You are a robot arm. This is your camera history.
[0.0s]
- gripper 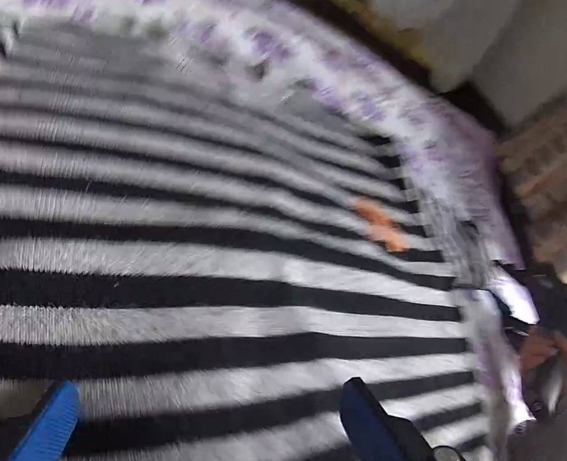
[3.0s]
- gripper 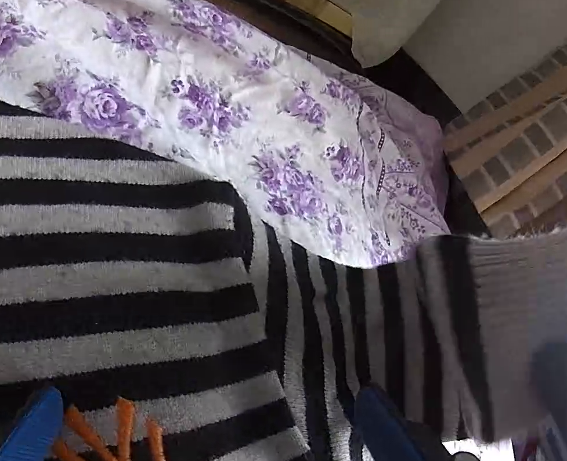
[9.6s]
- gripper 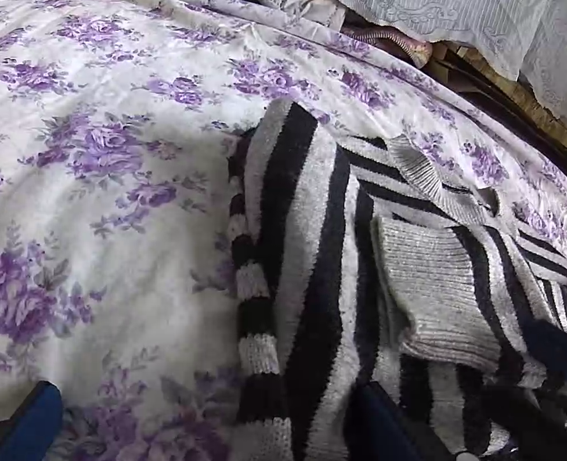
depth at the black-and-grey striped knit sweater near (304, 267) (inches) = 4.7
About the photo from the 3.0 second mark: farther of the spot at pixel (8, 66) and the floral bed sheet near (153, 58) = floral bed sheet near (153, 58)
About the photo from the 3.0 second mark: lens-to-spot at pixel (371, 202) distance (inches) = 14.7
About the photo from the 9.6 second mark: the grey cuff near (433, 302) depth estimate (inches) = 5.4
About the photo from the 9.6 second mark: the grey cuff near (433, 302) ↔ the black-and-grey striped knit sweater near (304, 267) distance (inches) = 2.4
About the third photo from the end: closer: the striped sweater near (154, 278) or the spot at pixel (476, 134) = striped sweater near (154, 278)
